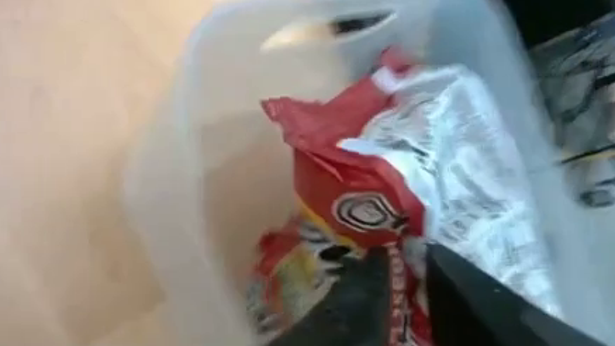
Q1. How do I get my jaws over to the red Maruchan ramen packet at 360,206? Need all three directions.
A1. 11 millimeters left, 17 millimeters up, 5 millimeters back

